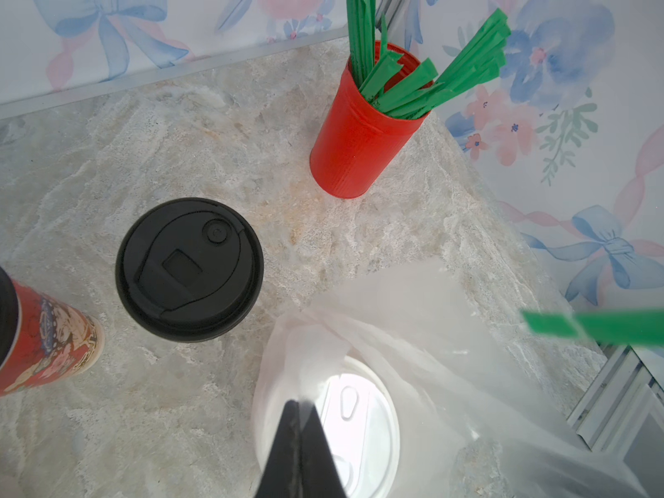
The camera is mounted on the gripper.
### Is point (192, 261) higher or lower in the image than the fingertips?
higher

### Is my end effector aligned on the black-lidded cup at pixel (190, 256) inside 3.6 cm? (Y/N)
N

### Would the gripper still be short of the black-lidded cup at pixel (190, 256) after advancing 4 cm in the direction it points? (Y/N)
Y

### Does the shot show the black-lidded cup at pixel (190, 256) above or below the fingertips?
above

